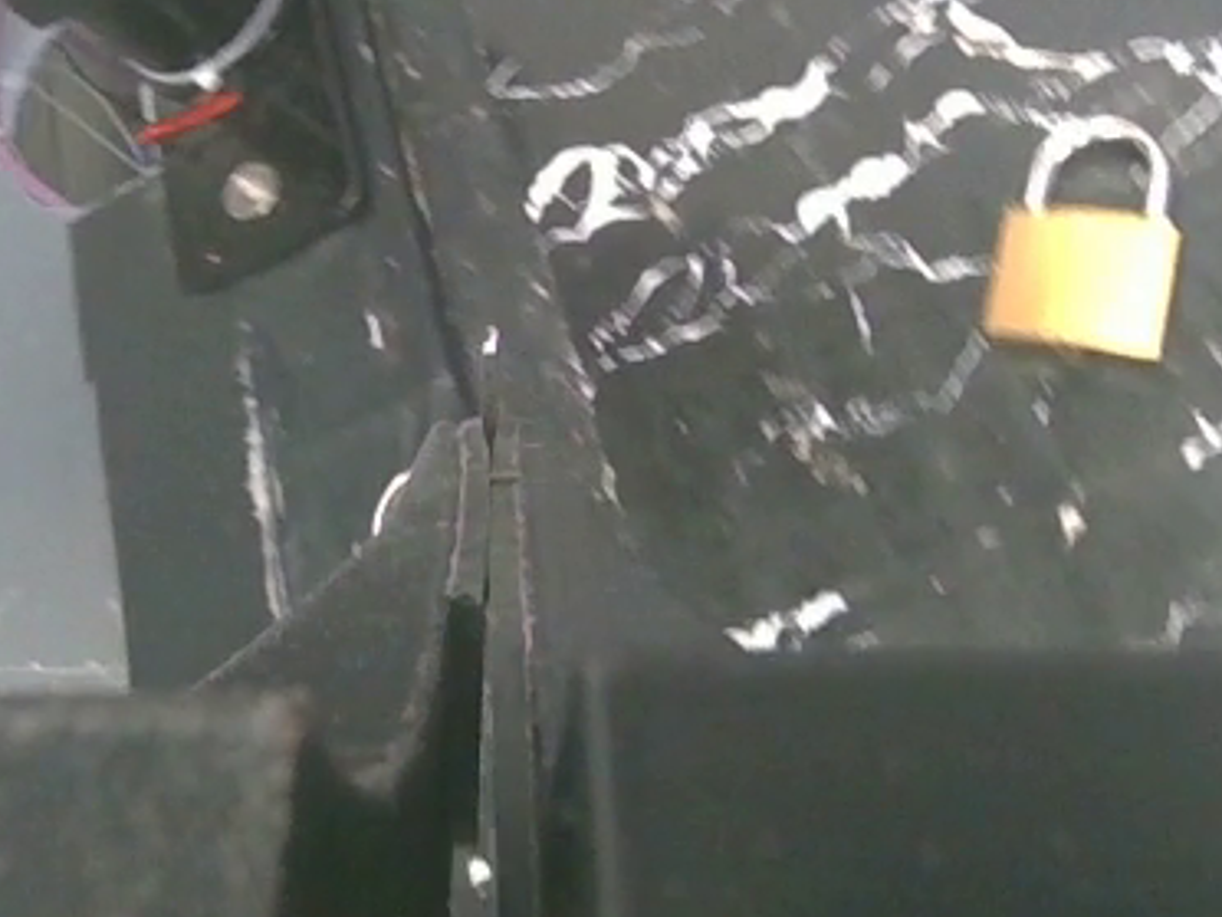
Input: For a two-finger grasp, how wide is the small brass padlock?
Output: Approximately 0.037 metres
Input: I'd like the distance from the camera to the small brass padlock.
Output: Approximately 0.310 metres
